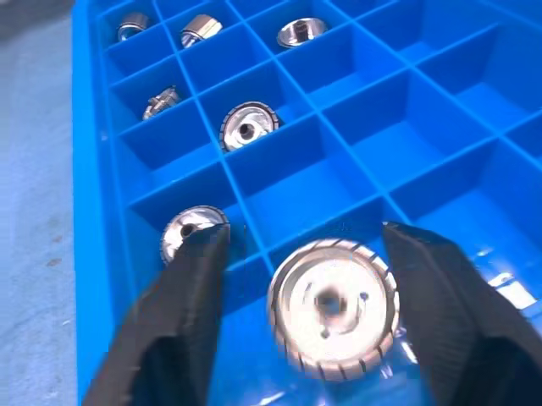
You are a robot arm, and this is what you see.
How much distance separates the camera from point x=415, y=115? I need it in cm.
17.7
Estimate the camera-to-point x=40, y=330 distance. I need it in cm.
19.2
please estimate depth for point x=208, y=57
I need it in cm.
22.6
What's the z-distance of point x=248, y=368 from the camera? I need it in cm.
13.1
